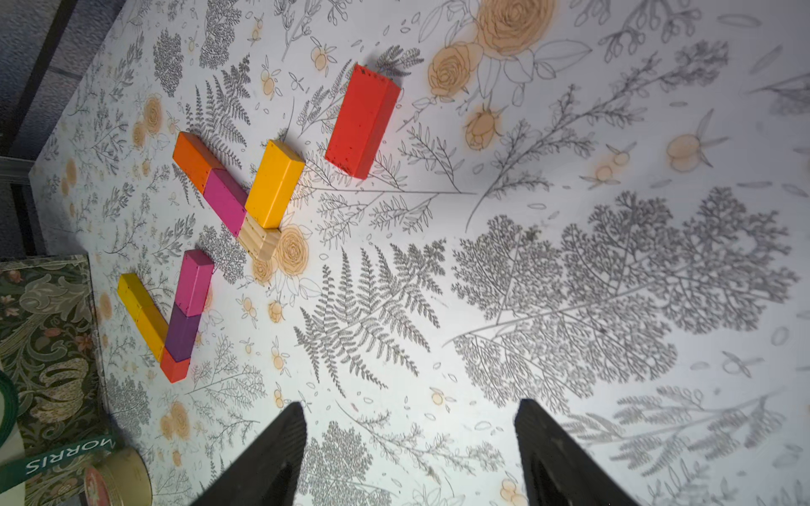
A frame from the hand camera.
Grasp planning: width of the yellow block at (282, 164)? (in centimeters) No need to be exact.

about 3 centimetres

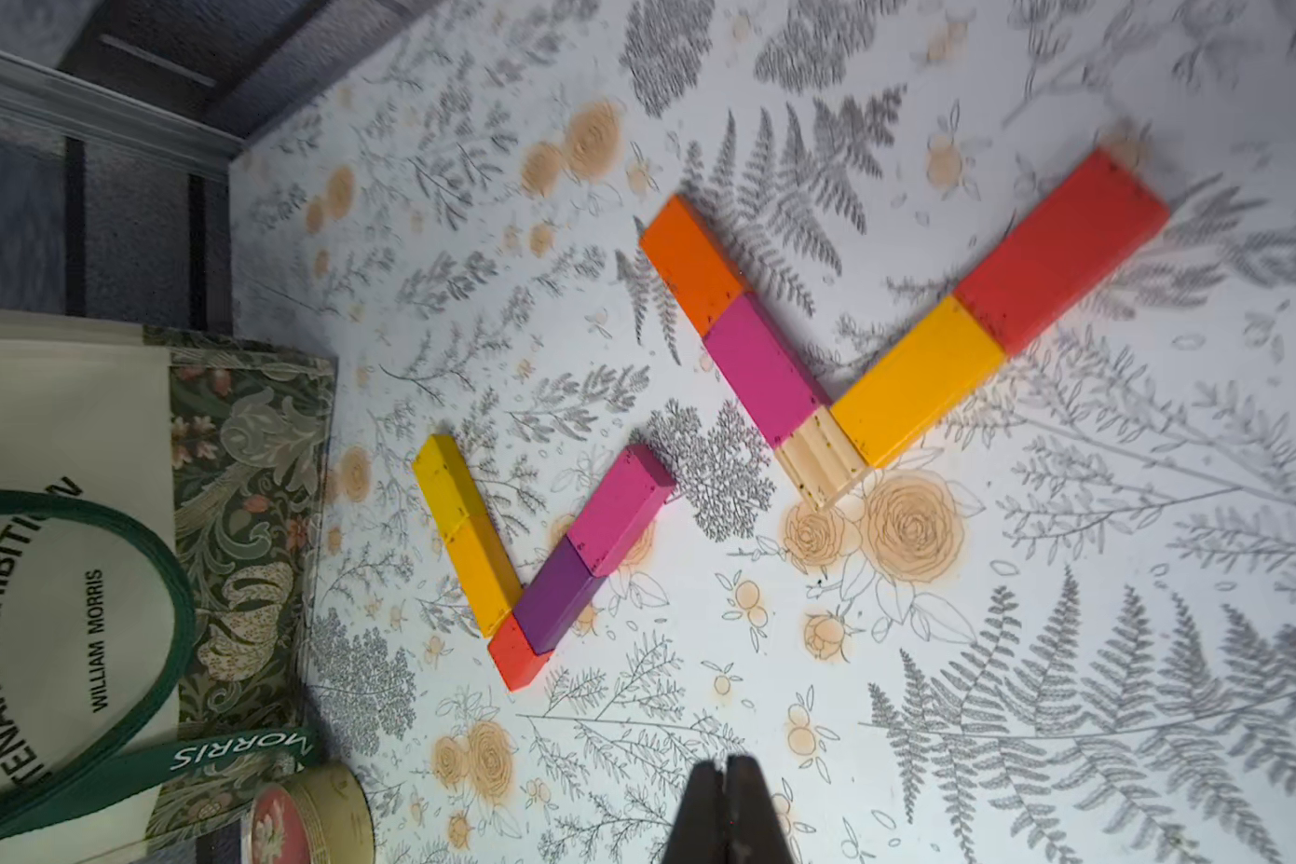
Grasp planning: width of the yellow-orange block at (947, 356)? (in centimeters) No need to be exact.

about 3 centimetres

